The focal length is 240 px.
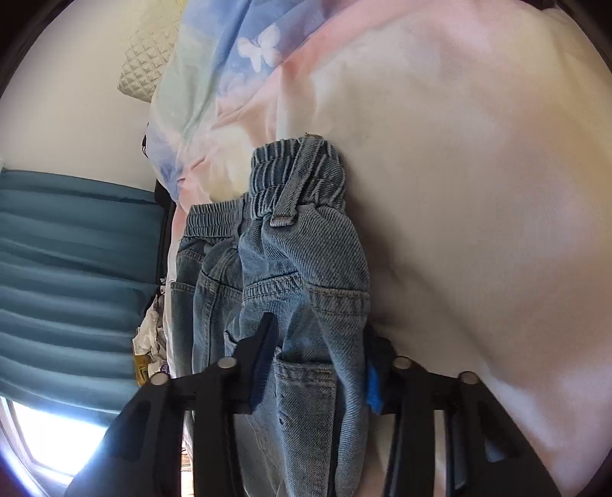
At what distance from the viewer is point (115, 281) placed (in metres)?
1.091

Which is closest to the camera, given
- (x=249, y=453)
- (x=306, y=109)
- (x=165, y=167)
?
(x=306, y=109)

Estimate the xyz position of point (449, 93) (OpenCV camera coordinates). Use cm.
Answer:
(6.4, -7.6, 7.4)

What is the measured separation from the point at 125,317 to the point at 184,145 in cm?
128.0

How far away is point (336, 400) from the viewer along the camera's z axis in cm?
9.8

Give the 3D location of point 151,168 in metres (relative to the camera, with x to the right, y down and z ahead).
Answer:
(-1.027, -0.568, 1.179)

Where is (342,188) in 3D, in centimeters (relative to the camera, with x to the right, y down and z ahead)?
(1.6, -3.4, 11.1)

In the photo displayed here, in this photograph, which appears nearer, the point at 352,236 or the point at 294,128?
the point at 352,236

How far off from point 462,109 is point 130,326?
5.562ft

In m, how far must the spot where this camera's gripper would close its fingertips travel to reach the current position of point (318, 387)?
0.039

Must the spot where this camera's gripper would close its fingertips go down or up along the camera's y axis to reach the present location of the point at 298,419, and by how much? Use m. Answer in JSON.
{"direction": "down", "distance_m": 0.049}

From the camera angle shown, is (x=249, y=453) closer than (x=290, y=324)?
No

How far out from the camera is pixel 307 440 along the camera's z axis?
96mm

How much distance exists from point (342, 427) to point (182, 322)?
0.924ft

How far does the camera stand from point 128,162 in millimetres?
1054

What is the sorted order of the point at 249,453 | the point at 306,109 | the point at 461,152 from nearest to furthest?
the point at 461,152
the point at 306,109
the point at 249,453

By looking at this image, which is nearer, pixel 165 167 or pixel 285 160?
pixel 285 160

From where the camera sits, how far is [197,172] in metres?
0.427

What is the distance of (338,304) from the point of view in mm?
88

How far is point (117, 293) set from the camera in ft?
3.664

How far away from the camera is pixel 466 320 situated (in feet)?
0.236

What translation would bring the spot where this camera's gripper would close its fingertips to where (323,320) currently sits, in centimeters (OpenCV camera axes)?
(0.3, -1.2, -4.1)

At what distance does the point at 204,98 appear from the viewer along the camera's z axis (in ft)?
1.059

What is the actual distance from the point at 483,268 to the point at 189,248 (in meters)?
0.352

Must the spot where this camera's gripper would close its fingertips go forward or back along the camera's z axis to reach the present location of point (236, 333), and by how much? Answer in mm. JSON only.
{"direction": "forward", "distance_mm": 42}

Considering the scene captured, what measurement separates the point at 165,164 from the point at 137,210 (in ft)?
3.667

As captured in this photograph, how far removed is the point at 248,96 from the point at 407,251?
0.926 feet
